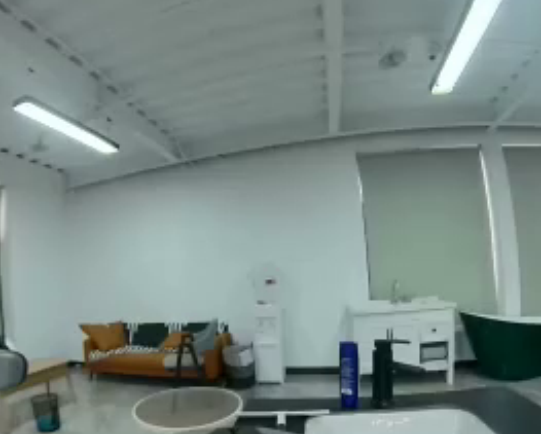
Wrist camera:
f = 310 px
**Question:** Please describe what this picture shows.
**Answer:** The picture shows a white-walled room with an orange sofa, a white water dispenser, a white cabinet with a faucet, a dark green bathtub, and a sink with a black faucet in the foreground.

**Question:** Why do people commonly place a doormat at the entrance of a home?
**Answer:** People use a doormat so that dirt and moisture can be wiped from shoes before entering.

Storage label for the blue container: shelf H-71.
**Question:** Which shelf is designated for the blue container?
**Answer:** The blue container is designated for shelf H-71.

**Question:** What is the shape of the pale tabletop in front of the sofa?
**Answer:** The pale tabletop is round.

**Question:** Compute the norm of the vector from the black faucet located at (381, 367) to the orange sofa located at (151, 350). I need it in metres.
**Answer:** ~2.99m

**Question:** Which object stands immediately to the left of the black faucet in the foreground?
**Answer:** A blue bottle or can stands immediately to the left of the black faucet.

